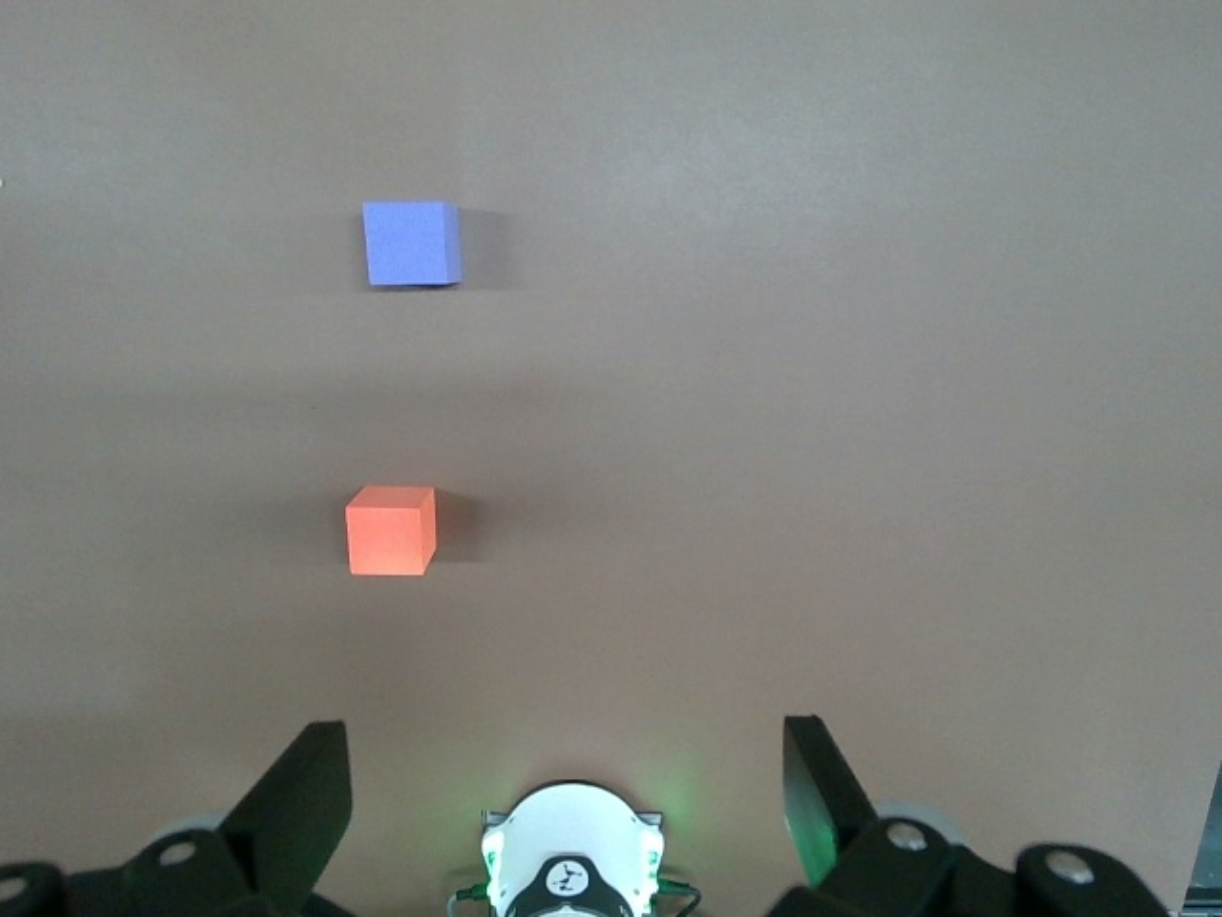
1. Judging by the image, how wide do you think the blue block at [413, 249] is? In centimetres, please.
7
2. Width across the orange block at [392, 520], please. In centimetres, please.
7
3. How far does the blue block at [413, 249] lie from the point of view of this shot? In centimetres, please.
56
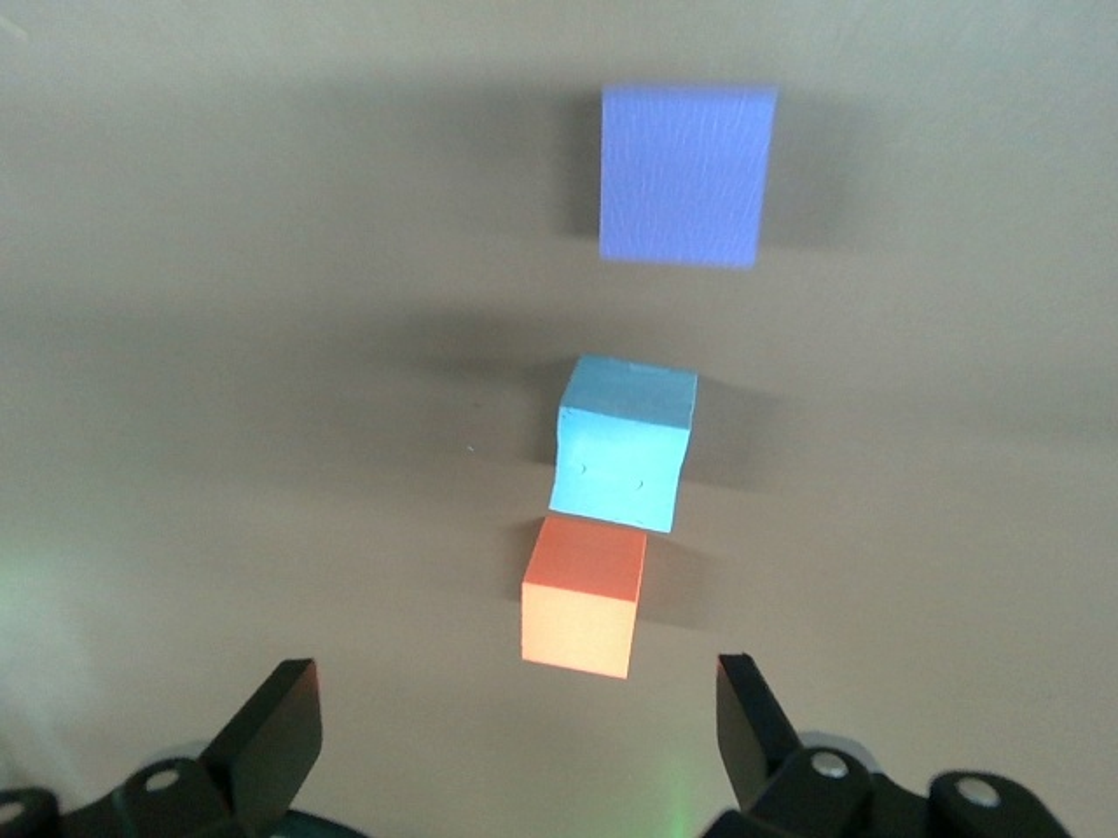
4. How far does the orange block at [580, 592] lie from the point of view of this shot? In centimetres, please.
37
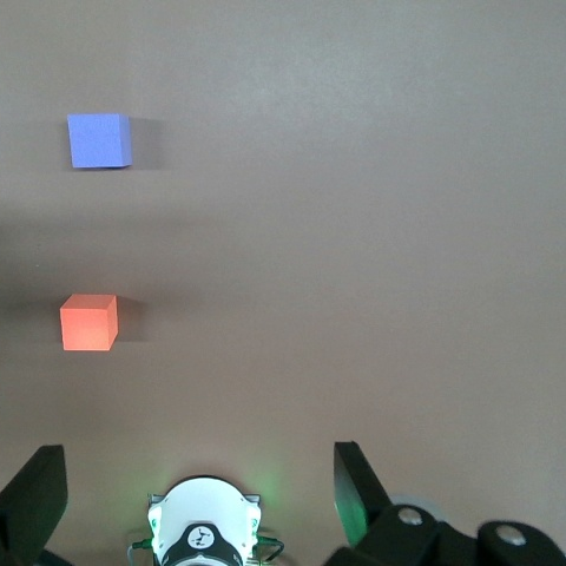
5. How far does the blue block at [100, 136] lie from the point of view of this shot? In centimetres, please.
53
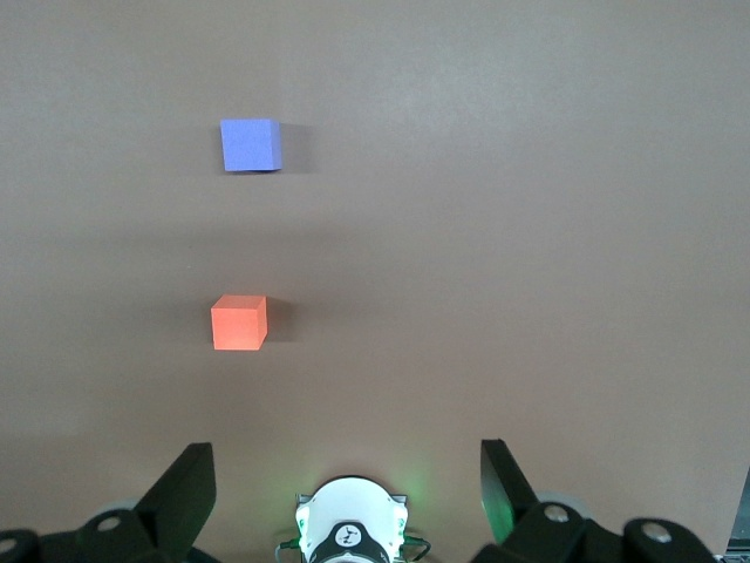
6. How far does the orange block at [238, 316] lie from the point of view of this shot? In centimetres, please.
61
